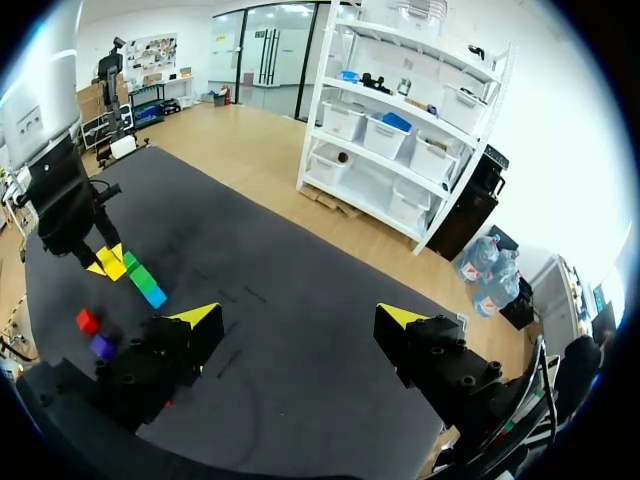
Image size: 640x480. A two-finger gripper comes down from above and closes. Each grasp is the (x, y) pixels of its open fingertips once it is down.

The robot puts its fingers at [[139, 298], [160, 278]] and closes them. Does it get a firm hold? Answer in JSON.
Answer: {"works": true}

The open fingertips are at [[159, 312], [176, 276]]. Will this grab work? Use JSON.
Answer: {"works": false, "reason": "misses"}

